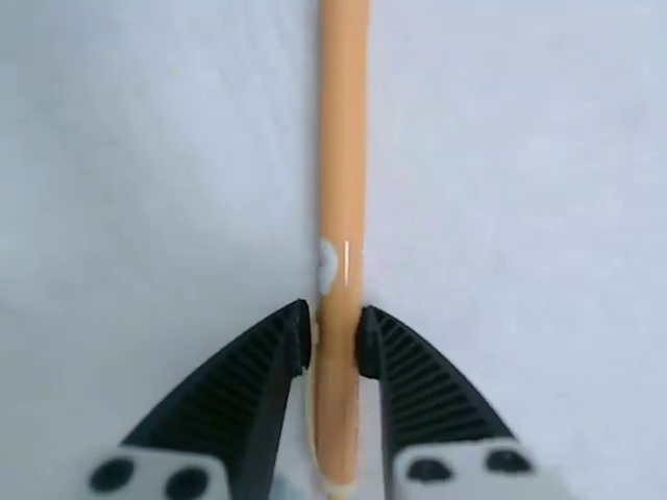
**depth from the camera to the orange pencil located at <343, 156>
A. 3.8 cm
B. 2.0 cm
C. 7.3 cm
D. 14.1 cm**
D

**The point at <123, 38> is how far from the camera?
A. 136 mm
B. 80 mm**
A

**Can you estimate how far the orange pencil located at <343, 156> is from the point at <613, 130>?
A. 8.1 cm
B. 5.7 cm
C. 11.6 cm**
A

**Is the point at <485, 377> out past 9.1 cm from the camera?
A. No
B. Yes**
B

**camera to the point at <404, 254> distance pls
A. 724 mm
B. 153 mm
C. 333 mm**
B

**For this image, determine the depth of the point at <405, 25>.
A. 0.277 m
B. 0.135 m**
B

